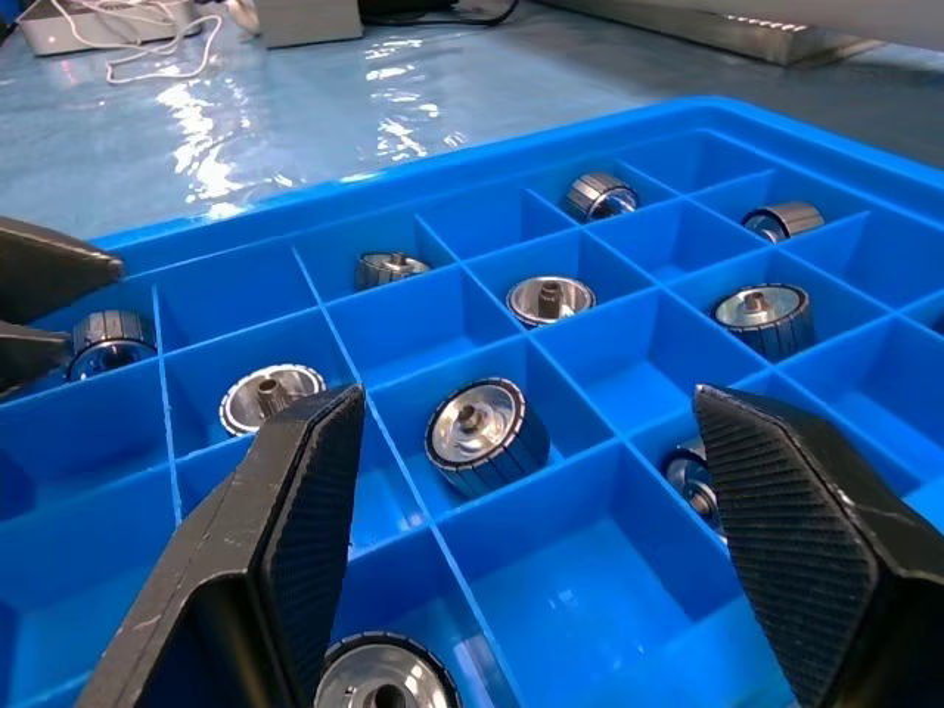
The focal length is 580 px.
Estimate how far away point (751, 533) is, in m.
0.08
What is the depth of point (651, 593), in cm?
15.5
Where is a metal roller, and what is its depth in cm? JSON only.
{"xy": [487, 438], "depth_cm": 16.8}
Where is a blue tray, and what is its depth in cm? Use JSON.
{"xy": [571, 589], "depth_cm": 15.8}
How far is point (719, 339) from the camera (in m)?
0.19
